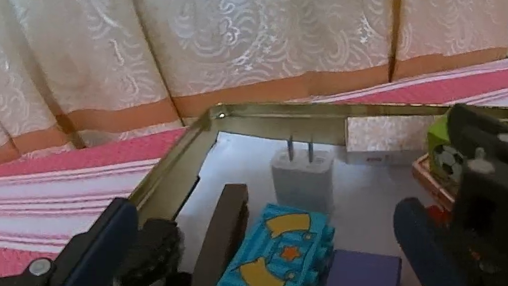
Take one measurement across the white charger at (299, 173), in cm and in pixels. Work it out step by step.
True size: about 3.8 cm
Edges: (271, 168), (331, 180)
Size in the image = sqrt((331 - 271)^2 + (180 - 168)^2) = 61 px
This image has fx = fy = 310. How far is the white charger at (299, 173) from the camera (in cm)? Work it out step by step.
Depth = focal length * true size / size in the image = 310 * 3.8 / 61 = 19.3 cm
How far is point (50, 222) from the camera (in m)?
0.229
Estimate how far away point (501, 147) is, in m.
0.073
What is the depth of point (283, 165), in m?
0.185
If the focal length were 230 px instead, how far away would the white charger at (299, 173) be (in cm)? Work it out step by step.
Depth = focal length * true size / size in the image = 230 * 3.8 / 61 = 14.3 cm
